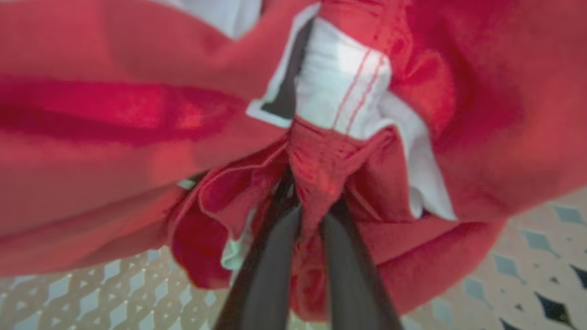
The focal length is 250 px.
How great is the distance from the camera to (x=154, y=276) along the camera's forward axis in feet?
0.40

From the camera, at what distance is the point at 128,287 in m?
0.11

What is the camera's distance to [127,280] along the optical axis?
0.11 meters

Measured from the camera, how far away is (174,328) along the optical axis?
111mm

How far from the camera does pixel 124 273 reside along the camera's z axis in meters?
0.11

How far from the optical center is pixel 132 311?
0.345ft

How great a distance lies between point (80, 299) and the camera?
0.10 m

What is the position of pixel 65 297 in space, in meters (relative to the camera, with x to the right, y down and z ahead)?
(-0.086, 0.050, 0.092)

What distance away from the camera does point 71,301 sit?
92 millimetres

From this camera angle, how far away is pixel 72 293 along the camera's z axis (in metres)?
0.09
